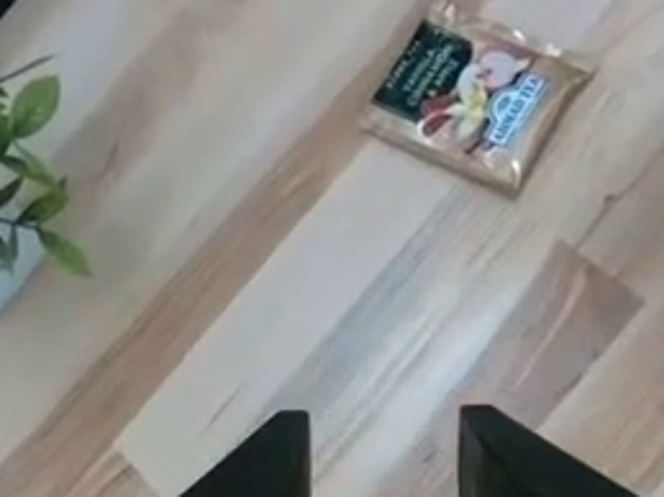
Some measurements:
The breadth of the packet at (480,88) is about 3 inches.
The depth of the packet at (480,88) is 13 inches.
The 3D distance between the dark green label at (424,75) and the packet at (480,88) comes to 1 inch.
Relative to the camera, the dark green label at (424,75) sits at a depth of 14 inches.
